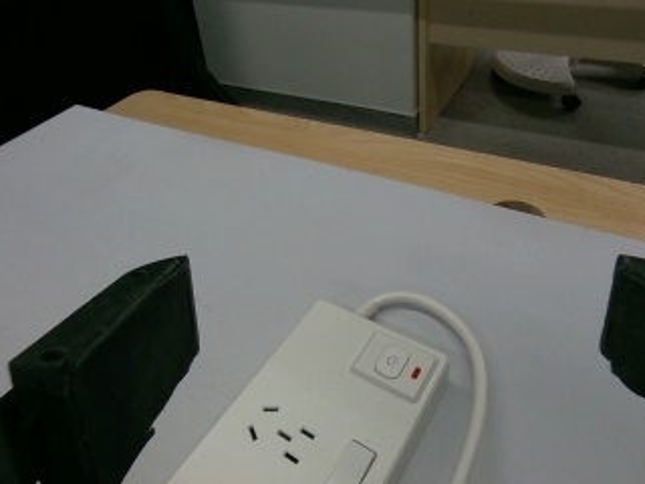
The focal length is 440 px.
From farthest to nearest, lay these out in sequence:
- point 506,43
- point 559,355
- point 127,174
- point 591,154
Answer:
point 591,154
point 506,43
point 127,174
point 559,355

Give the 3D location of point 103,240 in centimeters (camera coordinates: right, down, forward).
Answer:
(-17.8, -0.1, 37.5)

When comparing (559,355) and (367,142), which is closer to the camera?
(559,355)

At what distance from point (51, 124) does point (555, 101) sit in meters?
1.684

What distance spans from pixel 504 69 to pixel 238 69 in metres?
1.054

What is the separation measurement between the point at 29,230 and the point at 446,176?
1.224ft

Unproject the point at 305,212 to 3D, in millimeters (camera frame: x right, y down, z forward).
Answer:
(-13, -24, 362)

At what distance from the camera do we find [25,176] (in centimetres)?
47.0

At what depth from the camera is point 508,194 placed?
1.226 ft

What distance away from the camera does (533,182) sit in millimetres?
381

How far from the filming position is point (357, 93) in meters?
1.577

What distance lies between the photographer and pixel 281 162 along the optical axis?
42.2 centimetres

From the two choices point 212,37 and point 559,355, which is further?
point 212,37

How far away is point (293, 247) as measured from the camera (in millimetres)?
336

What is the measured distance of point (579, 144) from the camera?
1.411 m

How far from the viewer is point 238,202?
0.386 metres

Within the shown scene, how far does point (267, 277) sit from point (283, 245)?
0.108 feet

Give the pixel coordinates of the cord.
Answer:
(480, 376)
